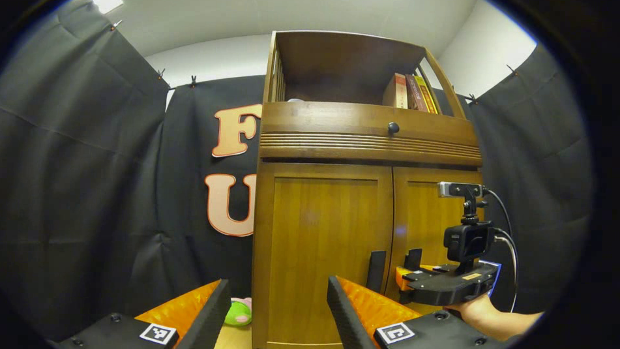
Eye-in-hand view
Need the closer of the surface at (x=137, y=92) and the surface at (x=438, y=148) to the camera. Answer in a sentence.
The closer one is the surface at (x=438, y=148).

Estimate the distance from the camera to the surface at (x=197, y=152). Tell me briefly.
Around 92.5 cm.

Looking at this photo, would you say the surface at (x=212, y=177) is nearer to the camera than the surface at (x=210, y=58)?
Yes

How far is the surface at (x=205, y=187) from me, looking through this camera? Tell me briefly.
Approximately 89.4 cm.

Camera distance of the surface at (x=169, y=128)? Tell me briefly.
Depth: 91.9 cm.

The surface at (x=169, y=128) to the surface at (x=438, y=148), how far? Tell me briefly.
Estimated: 118.2 cm.

